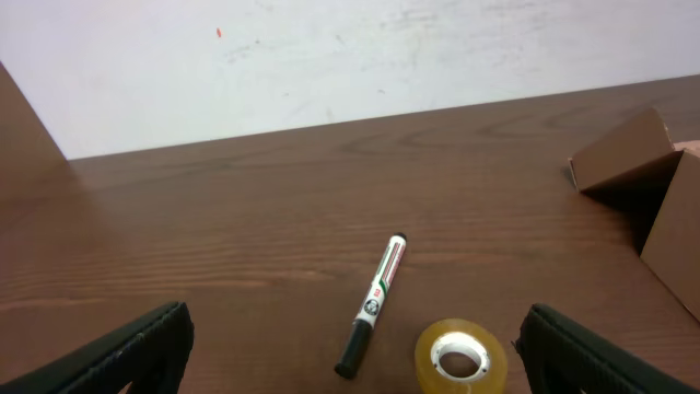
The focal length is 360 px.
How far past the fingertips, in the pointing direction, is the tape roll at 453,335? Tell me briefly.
The approach depth from the fingertips to the tape roll at 453,335 is about 9.8 cm.
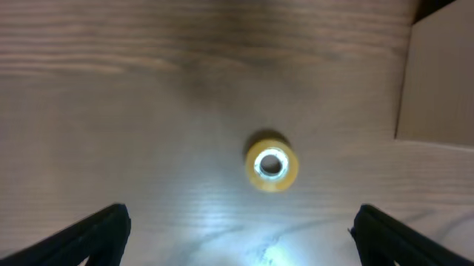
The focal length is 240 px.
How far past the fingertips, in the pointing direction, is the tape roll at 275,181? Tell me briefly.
The approach depth from the fingertips to the tape roll at 275,181 is about 13.5 cm.
